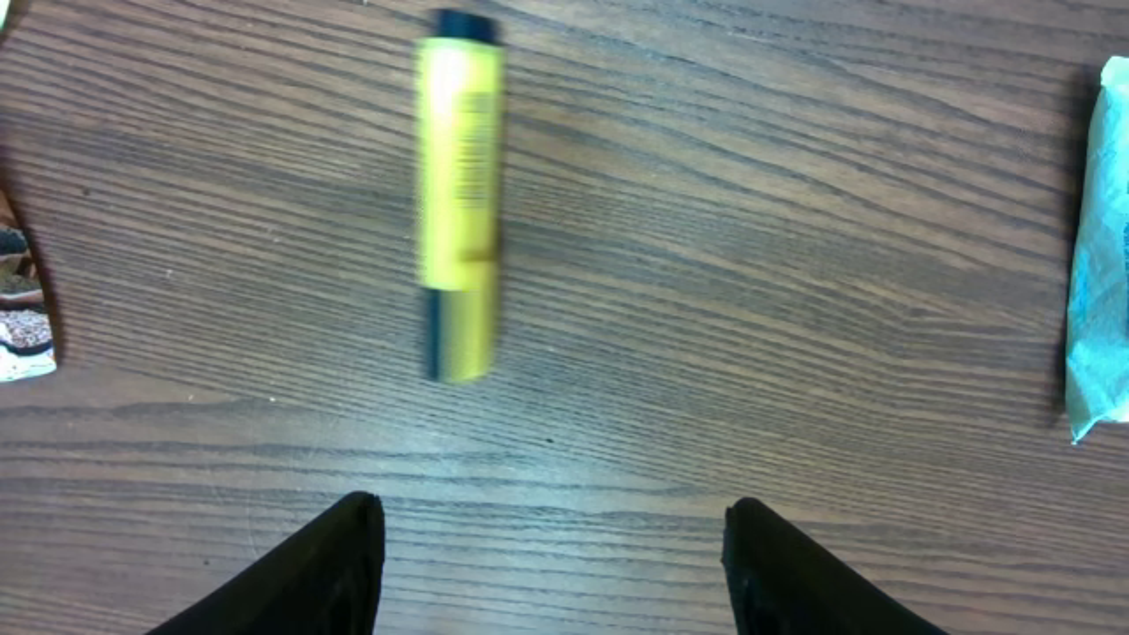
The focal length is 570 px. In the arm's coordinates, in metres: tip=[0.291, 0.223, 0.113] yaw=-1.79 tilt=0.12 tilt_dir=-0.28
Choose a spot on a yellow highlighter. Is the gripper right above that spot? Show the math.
Yellow highlighter: at (461, 53)
Going straight down, the gripper lands at: (558, 309)
Error right in the picture ≈ -0.031 m
Error up in the picture ≈ 0.085 m
Picture right, in the arm's axes = (cos(yaw), sin(yaw)) = (cos(-1.79), sin(-1.79)) = (-0.217, -0.976)
Picture up, in the arm's axes = (-sin(yaw), cos(yaw)) = (0.976, -0.217)
Move = error right * picture right + error up * picture up = -0.031 * (-0.217, -0.976) + 0.085 * (0.976, -0.217) = (0.090, 0.012) m
Target = tip + move = (0.291, 0.223) + (0.090, 0.012) = (0.381, 0.235) m
Distance to move = sqrt(0.090^2 + 0.012^2) = 0.091 m
Lined up (within 0.02 m)? 0.091 >= 0.02, so no
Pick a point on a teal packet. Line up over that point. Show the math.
Teal packet: at (1099, 279)
Going straight down, the gripper lands at: (558, 309)
Error right in the picture ≈ 0.182 m
Error up in the picture ≈ 0.016 m
Picture right, in the arm's axes = (cos(yaw), sin(yaw)) = (cos(-1.79), sin(-1.79)) = (-0.217, -0.976)
Picture up, in the arm's axes = (-sin(yaw), cos(yaw)) = (0.976, -0.217)
Move = error right * picture right + error up * picture up = 0.182 * (-0.217, -0.976) + 0.016 * (0.976, -0.217) = (-0.024, -0.181) m
Target = tip + move = (0.291, 0.223) + (-0.024, -0.181) = (0.267, 0.042) m
Distance to move = sqrt((-0.024)^2 + (-0.181)^2) = 0.183 m
Already lined up (within 0.02 m)? 0.183 >= 0.02, so no
